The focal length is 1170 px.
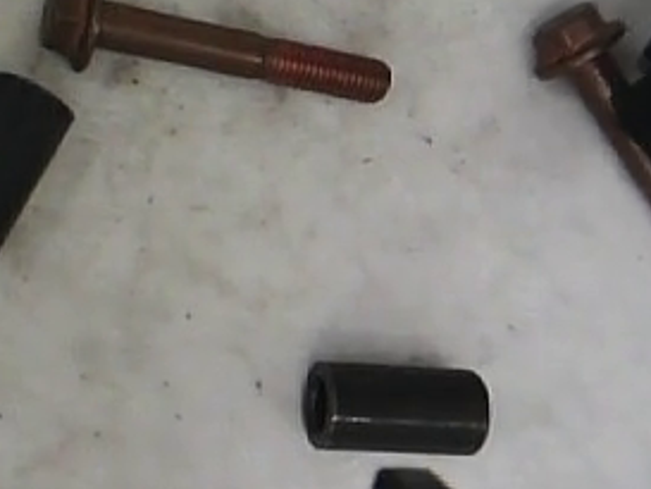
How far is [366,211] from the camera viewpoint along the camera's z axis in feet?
0.830

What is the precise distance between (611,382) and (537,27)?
0.261 feet

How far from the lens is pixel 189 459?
0.237m

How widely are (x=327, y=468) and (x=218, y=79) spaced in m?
0.084

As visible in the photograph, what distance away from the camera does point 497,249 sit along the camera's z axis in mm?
263

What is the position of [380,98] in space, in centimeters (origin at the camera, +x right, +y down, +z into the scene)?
(1.1, -3.1, 25.0)

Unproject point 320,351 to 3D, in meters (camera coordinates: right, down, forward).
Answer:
(-0.001, 0.022, 0.248)

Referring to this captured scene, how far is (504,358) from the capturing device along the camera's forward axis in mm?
262

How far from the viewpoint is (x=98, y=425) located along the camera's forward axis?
231 mm

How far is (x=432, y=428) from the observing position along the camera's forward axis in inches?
9.39

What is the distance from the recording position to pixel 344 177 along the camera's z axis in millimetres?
252

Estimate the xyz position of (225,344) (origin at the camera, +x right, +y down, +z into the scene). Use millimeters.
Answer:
(-20, 21, 241)

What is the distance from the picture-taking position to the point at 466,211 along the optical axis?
261mm

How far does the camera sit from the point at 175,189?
239 mm

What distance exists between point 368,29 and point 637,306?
0.086 meters

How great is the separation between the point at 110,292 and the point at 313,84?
0.060 m

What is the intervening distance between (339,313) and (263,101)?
47 millimetres
